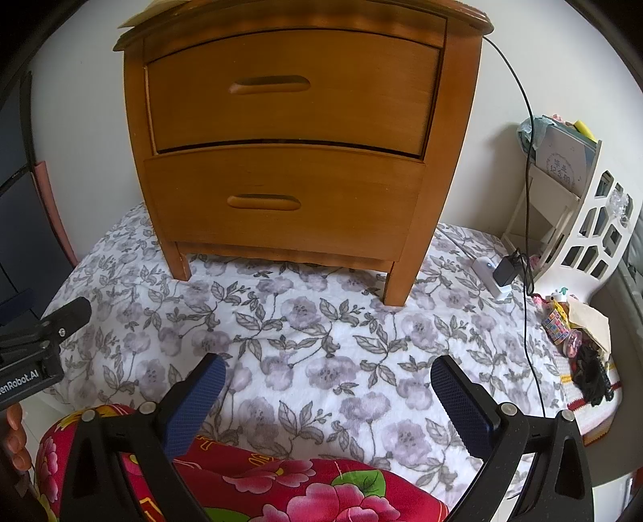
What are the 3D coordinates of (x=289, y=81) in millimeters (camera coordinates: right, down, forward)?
(-41, -231, 211)

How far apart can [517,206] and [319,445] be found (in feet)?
2.743

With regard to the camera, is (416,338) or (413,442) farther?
(416,338)

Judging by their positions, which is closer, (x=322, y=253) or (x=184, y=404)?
(x=184, y=404)

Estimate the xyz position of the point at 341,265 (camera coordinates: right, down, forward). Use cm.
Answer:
(2.6, -2.9, 40.0)

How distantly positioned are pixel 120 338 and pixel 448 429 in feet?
1.888

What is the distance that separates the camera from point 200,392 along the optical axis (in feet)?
0.282

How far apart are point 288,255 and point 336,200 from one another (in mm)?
133

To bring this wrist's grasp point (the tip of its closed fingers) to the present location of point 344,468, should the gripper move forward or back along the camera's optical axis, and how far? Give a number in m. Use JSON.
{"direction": "forward", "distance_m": 0.040}

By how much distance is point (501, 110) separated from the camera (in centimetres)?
42.1

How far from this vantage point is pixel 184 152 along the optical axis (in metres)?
0.260

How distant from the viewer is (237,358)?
34.5cm

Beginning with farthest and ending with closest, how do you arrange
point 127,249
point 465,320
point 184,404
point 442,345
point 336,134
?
point 127,249, point 465,320, point 442,345, point 336,134, point 184,404

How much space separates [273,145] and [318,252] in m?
0.171

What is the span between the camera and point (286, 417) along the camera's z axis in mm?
293

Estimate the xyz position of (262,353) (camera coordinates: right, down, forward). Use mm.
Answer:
(-96, 108, 356)

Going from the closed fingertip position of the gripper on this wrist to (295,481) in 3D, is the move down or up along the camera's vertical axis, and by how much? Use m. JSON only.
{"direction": "down", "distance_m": 0.112}

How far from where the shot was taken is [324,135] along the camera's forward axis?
0.843 feet

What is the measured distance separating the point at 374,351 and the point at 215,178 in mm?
347

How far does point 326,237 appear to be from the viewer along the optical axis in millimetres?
348

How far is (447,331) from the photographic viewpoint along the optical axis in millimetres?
404

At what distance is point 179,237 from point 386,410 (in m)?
0.431

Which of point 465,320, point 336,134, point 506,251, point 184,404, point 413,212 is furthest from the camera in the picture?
point 506,251

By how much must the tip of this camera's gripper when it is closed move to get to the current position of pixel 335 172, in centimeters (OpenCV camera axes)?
(1.0, -17.0, 14.7)

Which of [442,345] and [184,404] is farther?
[442,345]

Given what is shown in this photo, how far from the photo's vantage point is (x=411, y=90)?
20.2 cm

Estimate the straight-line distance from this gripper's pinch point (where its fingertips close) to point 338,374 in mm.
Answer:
236
